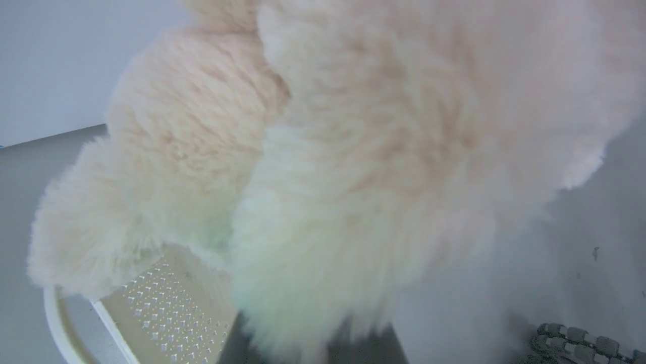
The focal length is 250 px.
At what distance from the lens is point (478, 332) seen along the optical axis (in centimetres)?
39.8

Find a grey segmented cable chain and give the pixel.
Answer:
(580, 338)

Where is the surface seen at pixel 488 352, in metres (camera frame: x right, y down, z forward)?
(0.283, 0.294, 0.392)

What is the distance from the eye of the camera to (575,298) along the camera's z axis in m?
0.448

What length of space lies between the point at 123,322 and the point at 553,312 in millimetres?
661

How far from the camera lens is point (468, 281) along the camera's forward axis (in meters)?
0.413

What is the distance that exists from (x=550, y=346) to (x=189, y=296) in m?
0.523

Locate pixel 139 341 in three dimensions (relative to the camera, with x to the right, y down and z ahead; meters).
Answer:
(-0.148, 0.137, 0.195)

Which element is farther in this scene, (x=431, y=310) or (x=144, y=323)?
(x=431, y=310)

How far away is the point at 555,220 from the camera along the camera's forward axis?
0.476 m

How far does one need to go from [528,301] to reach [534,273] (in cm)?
5.3

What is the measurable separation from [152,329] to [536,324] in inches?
23.46

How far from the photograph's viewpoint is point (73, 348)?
144 mm

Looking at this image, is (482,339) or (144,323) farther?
(482,339)

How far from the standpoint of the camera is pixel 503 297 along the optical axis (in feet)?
1.382

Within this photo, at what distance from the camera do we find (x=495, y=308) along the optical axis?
0.414m

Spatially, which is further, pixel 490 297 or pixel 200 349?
pixel 490 297

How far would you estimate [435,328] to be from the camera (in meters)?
0.385
